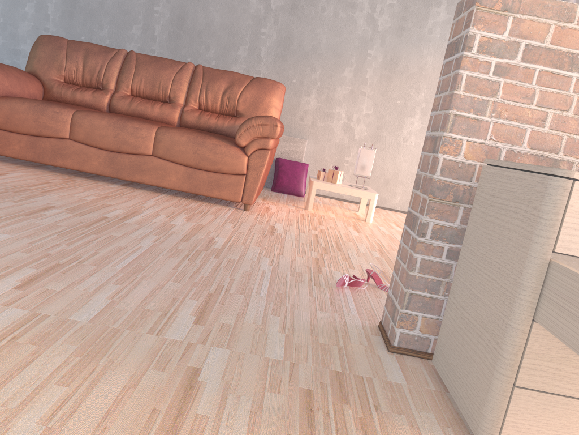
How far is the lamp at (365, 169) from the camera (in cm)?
416.0
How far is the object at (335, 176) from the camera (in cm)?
414.4
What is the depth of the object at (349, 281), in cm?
207.4
